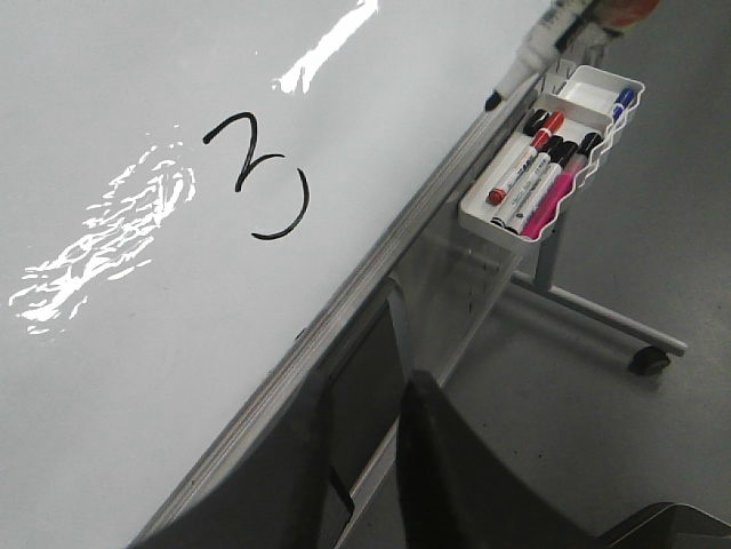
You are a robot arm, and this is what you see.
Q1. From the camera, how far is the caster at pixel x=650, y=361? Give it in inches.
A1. Looking through the camera, the caster at pixel x=650, y=361 is about 44.2 in away.

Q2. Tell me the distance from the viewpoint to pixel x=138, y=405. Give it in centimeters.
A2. Pixel x=138, y=405 lies at roughly 27.6 cm from the camera.

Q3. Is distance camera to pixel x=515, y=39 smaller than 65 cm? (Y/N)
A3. Y

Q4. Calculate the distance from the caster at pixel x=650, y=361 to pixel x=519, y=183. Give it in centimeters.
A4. As the crow flies, the caster at pixel x=650, y=361 to pixel x=519, y=183 is 73.6 cm.

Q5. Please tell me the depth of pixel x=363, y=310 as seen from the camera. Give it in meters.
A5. Along the camera's viewing axis, pixel x=363, y=310 is 0.357 m out.

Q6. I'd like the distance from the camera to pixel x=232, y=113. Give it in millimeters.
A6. The depth of pixel x=232, y=113 is 309 mm.

